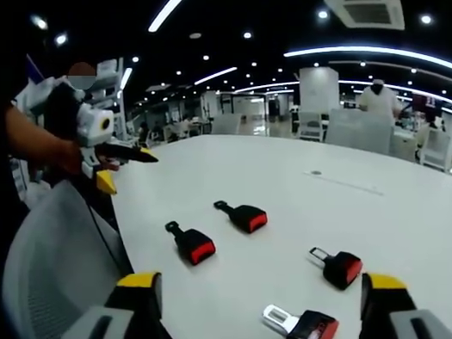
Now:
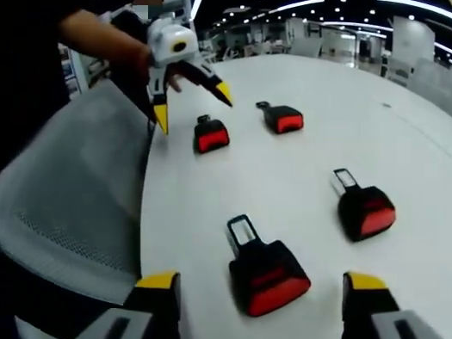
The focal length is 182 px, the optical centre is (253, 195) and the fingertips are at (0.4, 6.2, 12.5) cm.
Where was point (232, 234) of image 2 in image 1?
[269, 321]
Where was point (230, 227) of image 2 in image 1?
[265, 317]
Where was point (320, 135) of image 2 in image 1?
[282, 224]
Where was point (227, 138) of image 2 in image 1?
[214, 248]
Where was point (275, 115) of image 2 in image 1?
[244, 218]
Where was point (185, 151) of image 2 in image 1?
[174, 263]
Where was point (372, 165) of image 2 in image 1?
[329, 234]
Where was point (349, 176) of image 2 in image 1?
[321, 251]
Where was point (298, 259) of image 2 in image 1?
[324, 314]
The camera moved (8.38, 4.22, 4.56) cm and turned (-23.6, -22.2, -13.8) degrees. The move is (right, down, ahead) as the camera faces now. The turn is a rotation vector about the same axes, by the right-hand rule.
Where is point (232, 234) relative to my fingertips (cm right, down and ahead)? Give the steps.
Match in image 1: (269, 321)
Lens distortion: large, but it mostly cancels out here
With the camera's turn undone = (269, 321) rotated by (23.6, 22.2, 13.8) degrees = (316, 244)
Parallax in x = 316 - 232 = 84 px
Pixels from centre = 316 - 253 = 63 px
Depth = (focal length × move right - pixels from centre × move ahead) / parallax = (182 × 8.38 - 63 × 4.56) / 84 = (1525.16 - 287.28) / 84 = 1237.88 / 84 = 14.7 cm
Right of the camera ≈ -1.8 cm
Down from the camera ≈ 3.3 cm
Offset = (right, down, depth) - fingertips = (-1.8, 3.3, 14.7) - (0.4, 6.2, 12.5) = (-2.2, -2.9, 2.2) cm
Would closing now pinch that exact spot? no
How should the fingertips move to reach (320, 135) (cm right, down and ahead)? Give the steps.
Match in image 1: (282, 224)
Lens distortion: too large to triangulate
Estimated depth ≈ 26.5 cm
Right of the camera ≈ 10.8 cm
Down from the camera ≈ -9.5 cm
Offset = (right, down, depth) - fingertips = (10.8, -9.5, 26.5) - (0.4, 6.2, 12.5) = (10.4, -15.7, 14.0) cm
Would closing now pinch that exact spot? no
